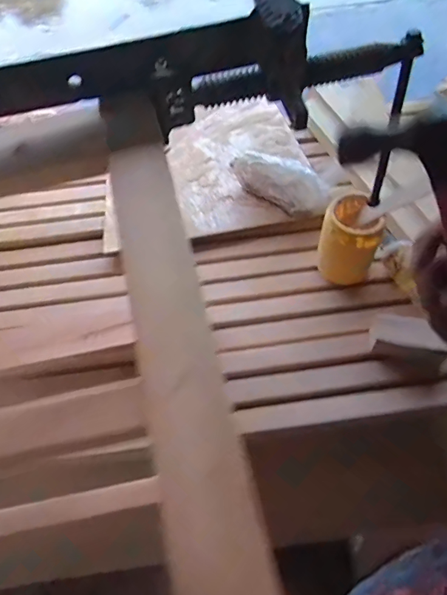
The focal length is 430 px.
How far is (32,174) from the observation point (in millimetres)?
392

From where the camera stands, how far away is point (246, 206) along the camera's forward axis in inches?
33.39

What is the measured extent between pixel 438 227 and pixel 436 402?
0.431 metres

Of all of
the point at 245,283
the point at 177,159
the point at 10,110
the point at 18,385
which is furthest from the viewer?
the point at 177,159

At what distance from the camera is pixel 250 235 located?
809mm

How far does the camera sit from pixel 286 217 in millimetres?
833

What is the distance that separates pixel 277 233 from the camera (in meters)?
0.818

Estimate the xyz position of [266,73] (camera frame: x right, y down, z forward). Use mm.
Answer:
(40, -208, 397)

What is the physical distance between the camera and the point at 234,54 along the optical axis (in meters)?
0.386

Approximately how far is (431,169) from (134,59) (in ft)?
0.846

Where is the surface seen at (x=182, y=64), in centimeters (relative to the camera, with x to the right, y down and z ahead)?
(-3.6, -20.6, 37.9)

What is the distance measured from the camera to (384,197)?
69.1 cm

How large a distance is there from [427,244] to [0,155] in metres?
0.364

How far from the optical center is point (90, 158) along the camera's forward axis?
0.384m

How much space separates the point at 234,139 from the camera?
93.1cm

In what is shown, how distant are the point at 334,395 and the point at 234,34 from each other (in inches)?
19.81

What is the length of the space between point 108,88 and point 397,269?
564 mm

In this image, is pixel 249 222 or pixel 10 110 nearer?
pixel 10 110

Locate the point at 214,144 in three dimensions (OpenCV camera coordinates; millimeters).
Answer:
(-20, -335, 944)

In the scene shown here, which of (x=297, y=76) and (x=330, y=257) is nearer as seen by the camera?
(x=297, y=76)

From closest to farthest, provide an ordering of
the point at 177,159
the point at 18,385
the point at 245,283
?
the point at 18,385, the point at 245,283, the point at 177,159

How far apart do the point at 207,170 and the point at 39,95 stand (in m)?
0.551

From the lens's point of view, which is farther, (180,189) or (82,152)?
(180,189)
